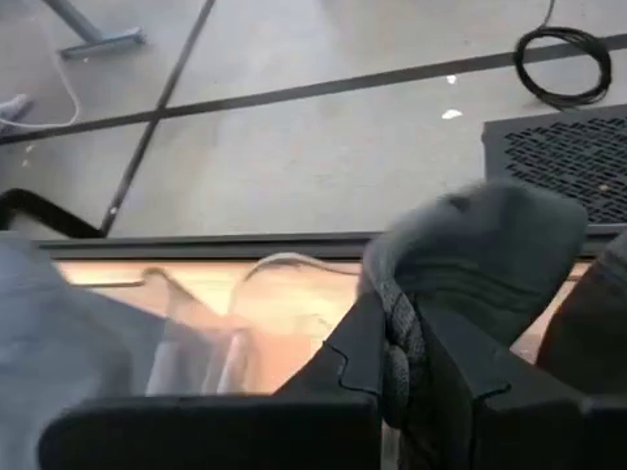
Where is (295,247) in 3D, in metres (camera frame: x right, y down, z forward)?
(-0.015, 0.011, 0.377)

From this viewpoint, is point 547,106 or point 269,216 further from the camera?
point 269,216

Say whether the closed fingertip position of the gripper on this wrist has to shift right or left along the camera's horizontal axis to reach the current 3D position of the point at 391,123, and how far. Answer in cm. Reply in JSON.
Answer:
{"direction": "right", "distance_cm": 27.5}

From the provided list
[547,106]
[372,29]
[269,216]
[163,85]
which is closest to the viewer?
[547,106]

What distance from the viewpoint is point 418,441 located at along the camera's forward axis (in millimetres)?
84

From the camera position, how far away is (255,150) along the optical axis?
5.931 feet

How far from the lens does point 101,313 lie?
0.983ft

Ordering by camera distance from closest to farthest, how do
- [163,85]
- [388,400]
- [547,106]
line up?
[388,400] < [547,106] < [163,85]

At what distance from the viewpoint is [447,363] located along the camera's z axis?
0.068 meters

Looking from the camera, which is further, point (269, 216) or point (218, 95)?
point (218, 95)

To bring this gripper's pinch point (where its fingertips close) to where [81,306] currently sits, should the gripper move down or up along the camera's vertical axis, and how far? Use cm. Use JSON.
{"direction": "down", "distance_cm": 2.7}

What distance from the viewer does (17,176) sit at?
2.512 meters

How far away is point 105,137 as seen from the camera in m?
2.344

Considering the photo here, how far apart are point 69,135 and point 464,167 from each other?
7.259 feet

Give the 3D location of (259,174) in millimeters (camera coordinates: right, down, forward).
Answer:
(-214, -246, 1732)

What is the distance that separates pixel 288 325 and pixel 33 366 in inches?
6.63

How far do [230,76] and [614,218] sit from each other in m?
1.957

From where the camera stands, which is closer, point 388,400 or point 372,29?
point 388,400

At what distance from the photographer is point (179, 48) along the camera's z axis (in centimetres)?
247.5

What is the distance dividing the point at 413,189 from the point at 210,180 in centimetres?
88.6

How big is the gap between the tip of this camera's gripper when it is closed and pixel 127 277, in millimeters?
410

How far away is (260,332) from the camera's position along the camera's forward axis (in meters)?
0.349

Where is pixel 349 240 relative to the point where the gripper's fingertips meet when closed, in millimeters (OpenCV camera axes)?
(10, -14, 252)

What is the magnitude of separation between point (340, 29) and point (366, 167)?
862 mm

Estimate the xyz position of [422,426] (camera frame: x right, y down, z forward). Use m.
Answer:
(0.023, 0.040, 0.085)

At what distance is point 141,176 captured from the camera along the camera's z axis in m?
2.046

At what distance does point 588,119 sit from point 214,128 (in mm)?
1658
